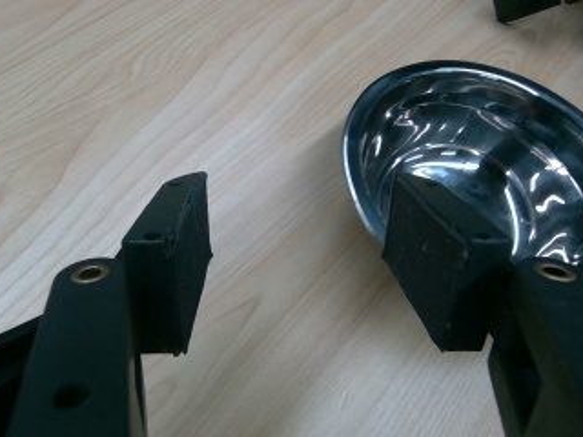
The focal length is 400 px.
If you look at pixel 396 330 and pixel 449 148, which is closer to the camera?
pixel 396 330

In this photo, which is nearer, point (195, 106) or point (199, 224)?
point (199, 224)

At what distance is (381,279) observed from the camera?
0.647 feet

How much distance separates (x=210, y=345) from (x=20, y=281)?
0.090m

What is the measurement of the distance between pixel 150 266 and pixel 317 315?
0.394ft

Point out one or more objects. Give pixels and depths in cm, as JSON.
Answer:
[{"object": "bowl", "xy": [518, 172], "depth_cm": 21.4}]

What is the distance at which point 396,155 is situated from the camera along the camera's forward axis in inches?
8.38

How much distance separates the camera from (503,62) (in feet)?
0.935

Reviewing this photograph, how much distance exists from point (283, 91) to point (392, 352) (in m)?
0.162

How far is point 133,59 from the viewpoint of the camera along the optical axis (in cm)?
24.2

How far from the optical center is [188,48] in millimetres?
253

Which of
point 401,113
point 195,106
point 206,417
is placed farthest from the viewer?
point 195,106

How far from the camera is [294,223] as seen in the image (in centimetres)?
20.4

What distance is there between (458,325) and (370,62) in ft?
0.739

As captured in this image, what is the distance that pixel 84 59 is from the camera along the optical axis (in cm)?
23.7

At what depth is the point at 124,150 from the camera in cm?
21.1

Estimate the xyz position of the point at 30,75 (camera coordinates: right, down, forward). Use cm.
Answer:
(-15.5, -8.5, 22.6)

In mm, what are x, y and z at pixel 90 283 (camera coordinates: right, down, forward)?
(-37, 12, 70)
